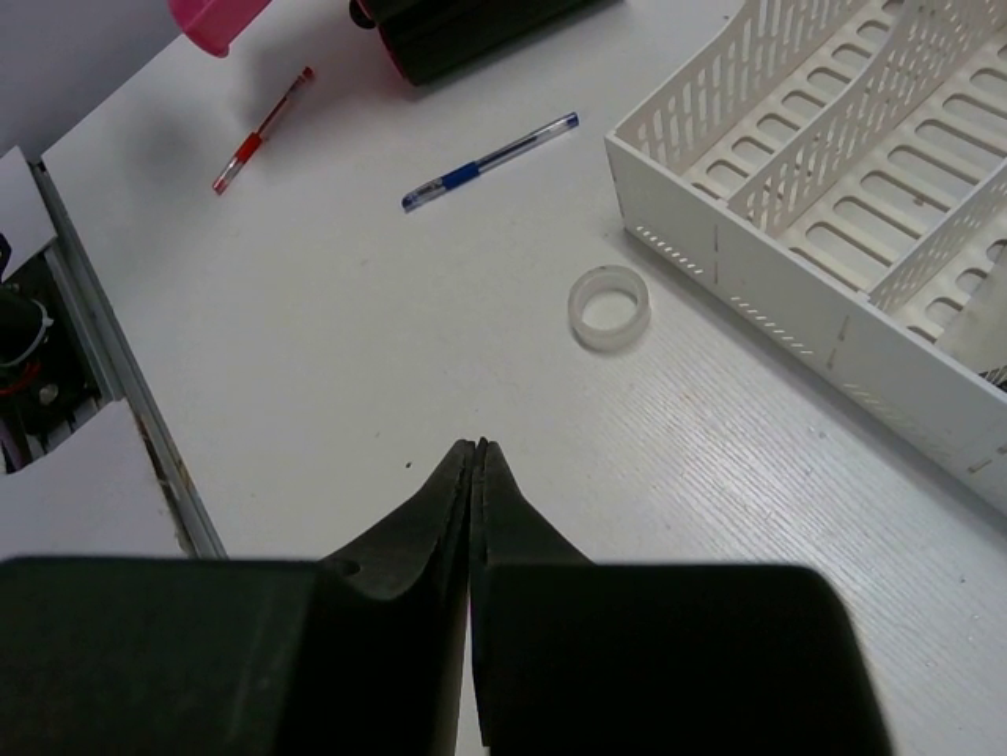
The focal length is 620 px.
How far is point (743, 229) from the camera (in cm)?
29.9
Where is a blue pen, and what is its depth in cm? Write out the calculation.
Pixel: (438, 188)
Endpoints: (403, 205), (578, 117)
Size in the image = sqrt((578 - 403)**2 + (205 - 117)**2) = 196 px
Actual size ~ 15.0 cm
Depth = focal length * actual size / size in the image = 620 * 15.0 / 196 = 47.4 cm
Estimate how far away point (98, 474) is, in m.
0.487
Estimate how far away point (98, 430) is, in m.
0.505
